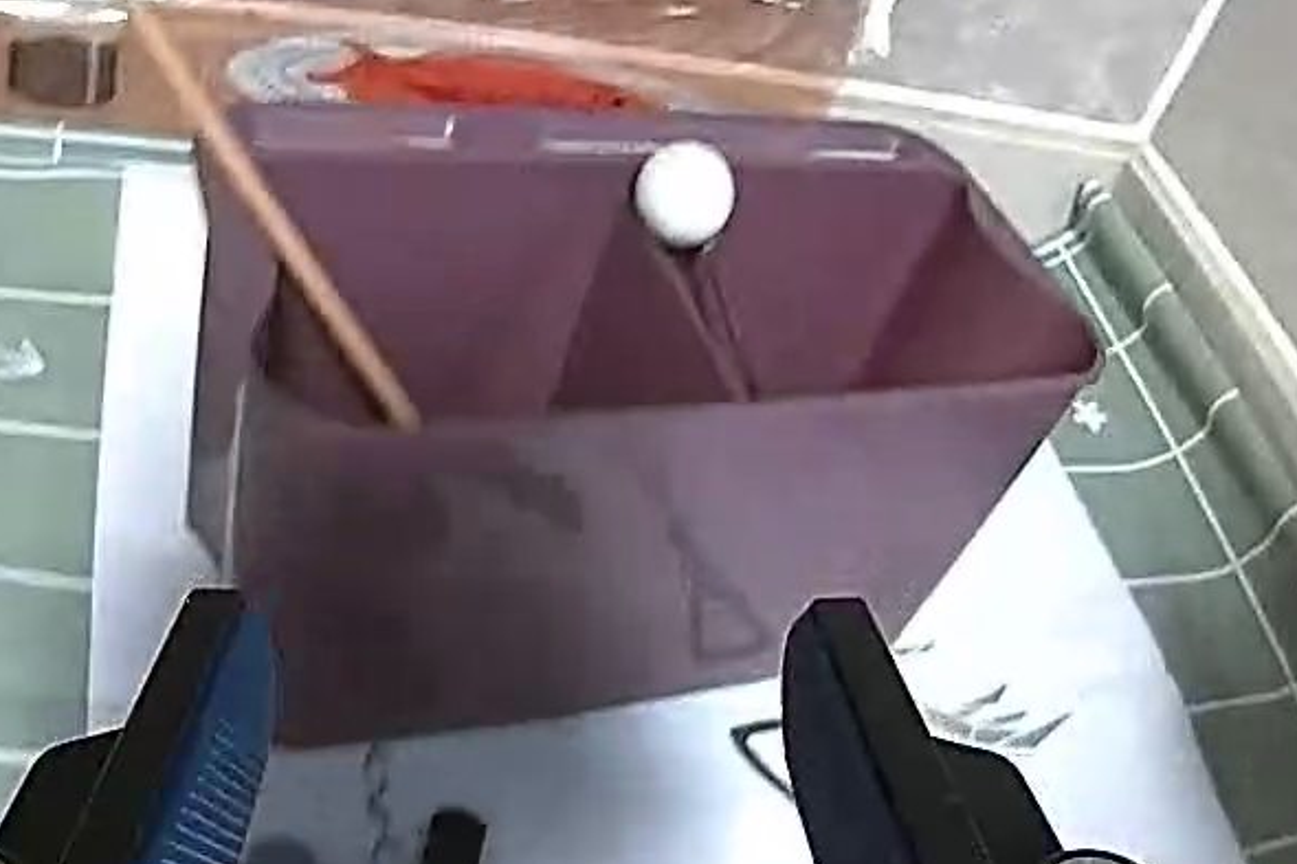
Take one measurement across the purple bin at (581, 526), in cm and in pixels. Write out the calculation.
Physical size: about 13.1 cm
Opposite edges: (638, 697), (647, 125)
Size in pixels = sqrt((647 - 638)^2 + (697 - 125)^2) = 572 px
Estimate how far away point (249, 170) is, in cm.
25.8
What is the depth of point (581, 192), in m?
0.297
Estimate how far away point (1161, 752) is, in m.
0.336
